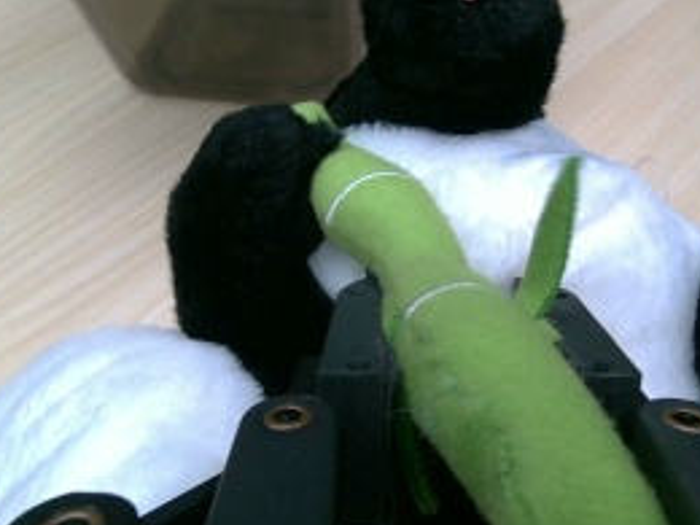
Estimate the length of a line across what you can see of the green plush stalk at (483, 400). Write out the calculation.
True size ≈ 2.0 cm
Opposite edges: (429, 434), (560, 354)
Size in pixels = √((560 − 429)² + (434 − 354)²) = 153 px
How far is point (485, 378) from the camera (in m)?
0.07
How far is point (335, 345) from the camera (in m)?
0.09
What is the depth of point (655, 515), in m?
0.06
